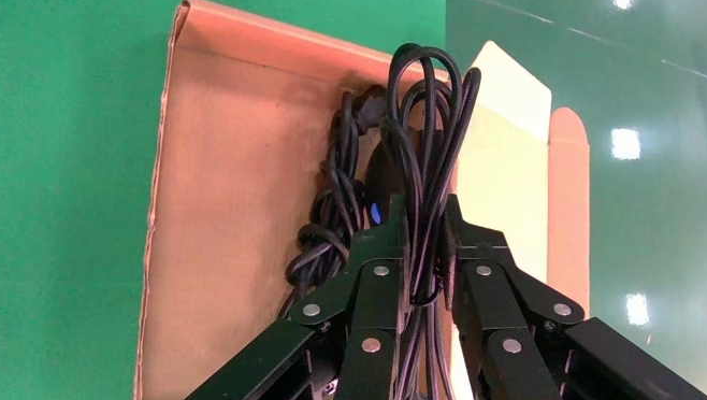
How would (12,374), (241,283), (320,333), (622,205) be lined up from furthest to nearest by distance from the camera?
(622,205) > (241,283) > (12,374) > (320,333)

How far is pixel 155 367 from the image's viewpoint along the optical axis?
268 millimetres

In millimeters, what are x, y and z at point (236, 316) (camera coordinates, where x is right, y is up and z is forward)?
(-70, -71, 290)

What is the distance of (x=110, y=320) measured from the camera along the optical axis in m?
0.26

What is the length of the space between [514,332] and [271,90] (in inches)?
10.23

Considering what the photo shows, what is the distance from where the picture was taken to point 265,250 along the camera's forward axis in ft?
0.99

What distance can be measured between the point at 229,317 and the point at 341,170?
0.11 meters

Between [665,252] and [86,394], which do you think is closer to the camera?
[86,394]

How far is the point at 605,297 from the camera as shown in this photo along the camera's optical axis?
1.506ft

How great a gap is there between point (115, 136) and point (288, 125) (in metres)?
0.10

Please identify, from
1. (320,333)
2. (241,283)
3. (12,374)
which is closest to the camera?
(320,333)

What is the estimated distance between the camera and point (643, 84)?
21.29 inches

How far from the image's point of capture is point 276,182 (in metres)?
0.31

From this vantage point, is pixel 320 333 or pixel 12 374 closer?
pixel 320 333

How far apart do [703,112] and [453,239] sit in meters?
0.68

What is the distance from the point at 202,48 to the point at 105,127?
71mm

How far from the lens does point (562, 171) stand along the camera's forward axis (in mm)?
436

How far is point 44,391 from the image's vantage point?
246mm

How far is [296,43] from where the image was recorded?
28.3 centimetres

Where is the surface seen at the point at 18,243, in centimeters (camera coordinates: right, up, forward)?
(-16.6, -2.2, 24.8)

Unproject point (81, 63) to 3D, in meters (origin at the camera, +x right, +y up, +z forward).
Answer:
(-0.147, 0.074, 0.270)

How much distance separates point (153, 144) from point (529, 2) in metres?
0.40
